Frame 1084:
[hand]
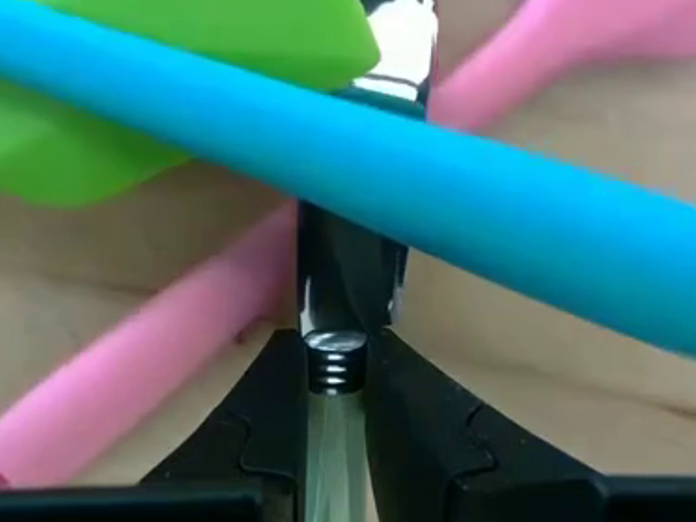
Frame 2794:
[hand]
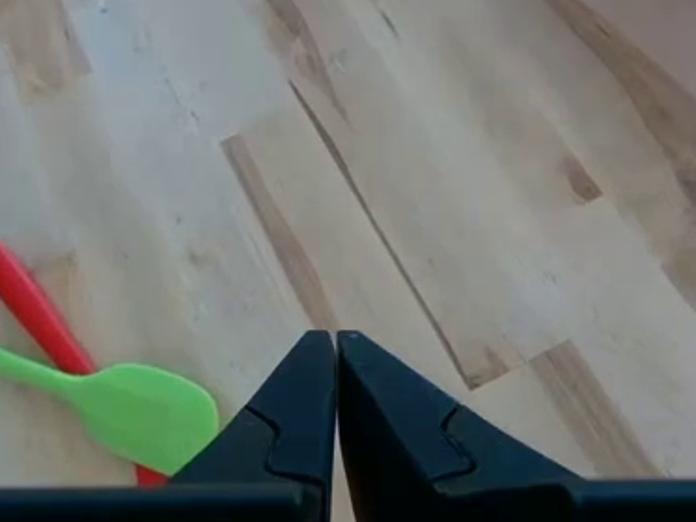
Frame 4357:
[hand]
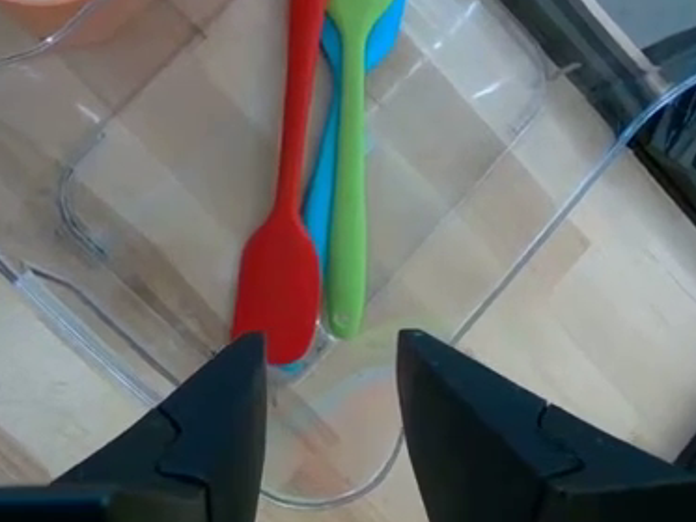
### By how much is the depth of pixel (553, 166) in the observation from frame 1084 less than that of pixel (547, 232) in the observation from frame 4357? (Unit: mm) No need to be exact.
250 mm

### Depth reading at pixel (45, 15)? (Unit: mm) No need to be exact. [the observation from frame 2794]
331 mm

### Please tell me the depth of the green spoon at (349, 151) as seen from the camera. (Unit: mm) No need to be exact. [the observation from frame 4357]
285 mm

